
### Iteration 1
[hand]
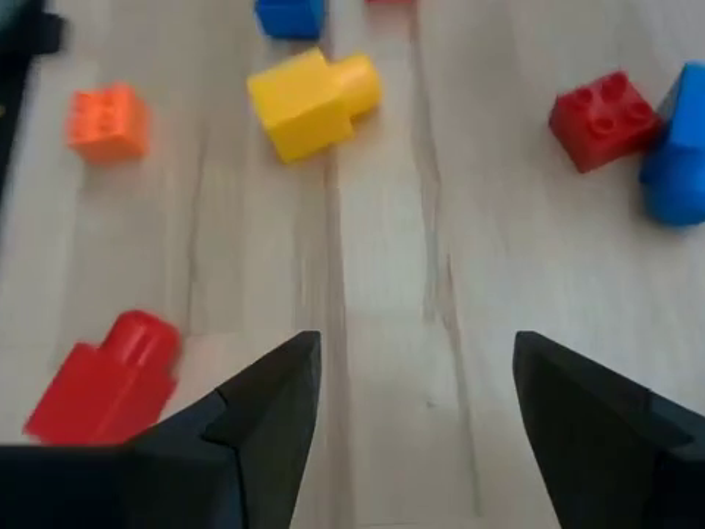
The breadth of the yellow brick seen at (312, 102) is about six centimetres.

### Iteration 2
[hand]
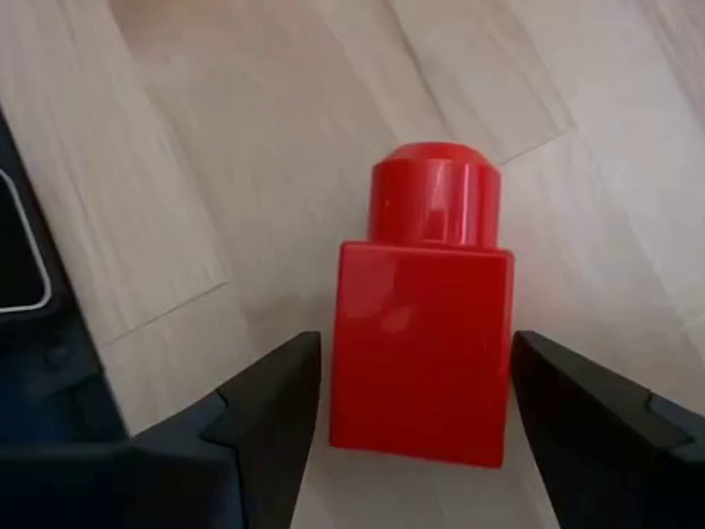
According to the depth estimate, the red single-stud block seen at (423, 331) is eight centimetres from the camera.
